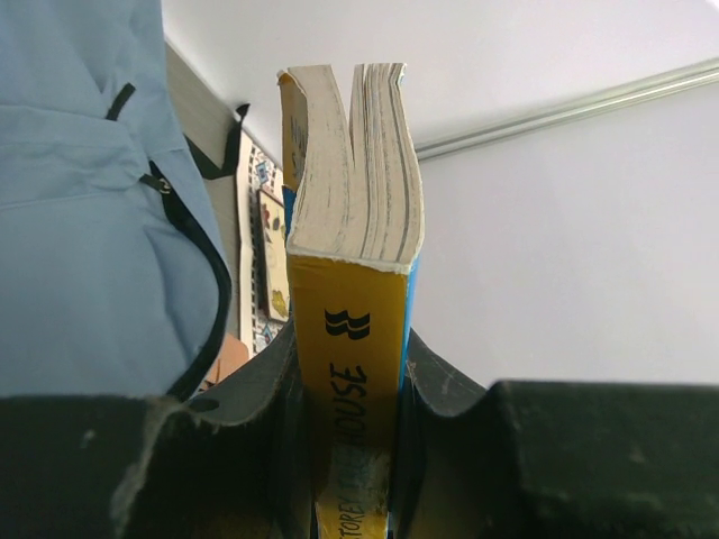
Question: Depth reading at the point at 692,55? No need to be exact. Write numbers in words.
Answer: Seventy-six centimetres

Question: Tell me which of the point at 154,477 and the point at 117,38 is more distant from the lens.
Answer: The point at 117,38

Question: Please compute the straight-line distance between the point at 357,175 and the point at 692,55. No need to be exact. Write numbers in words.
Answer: Ninety-six centimetres

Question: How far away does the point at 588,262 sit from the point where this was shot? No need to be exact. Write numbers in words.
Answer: Seventy-six centimetres

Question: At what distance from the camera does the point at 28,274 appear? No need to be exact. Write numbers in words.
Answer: Twenty-eight centimetres

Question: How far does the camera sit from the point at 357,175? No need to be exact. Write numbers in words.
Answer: Eight centimetres

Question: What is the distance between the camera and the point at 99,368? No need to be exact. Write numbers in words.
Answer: Thirty-two centimetres

